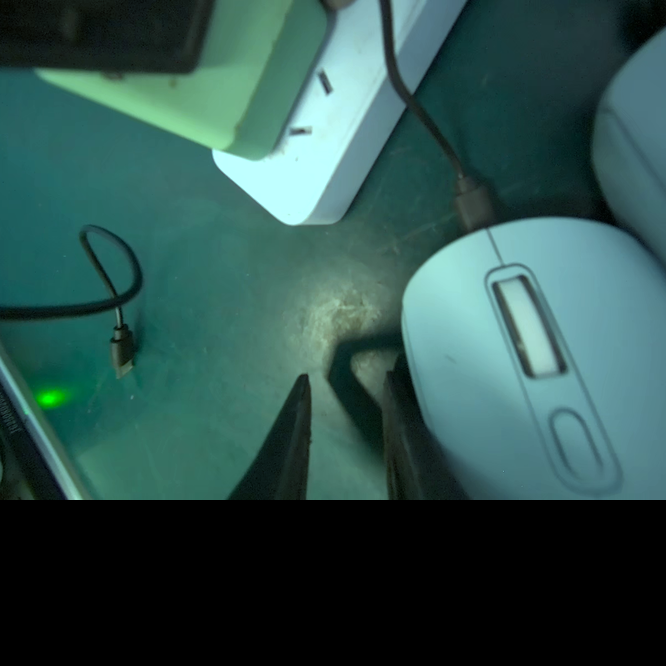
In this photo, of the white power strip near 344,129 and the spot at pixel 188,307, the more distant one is the spot at pixel 188,307.
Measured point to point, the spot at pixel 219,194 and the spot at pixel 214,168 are 1.1 cm apart.
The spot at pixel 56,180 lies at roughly 17.2 cm from the camera.
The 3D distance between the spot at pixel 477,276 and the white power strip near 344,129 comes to 4.9 cm.
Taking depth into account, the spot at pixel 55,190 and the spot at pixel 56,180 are 0.6 cm apart.
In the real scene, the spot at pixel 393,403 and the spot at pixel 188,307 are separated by 10.1 cm, point to point.
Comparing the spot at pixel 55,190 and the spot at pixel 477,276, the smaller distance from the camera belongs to the spot at pixel 477,276.
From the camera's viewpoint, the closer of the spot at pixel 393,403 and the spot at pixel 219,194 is the spot at pixel 393,403.
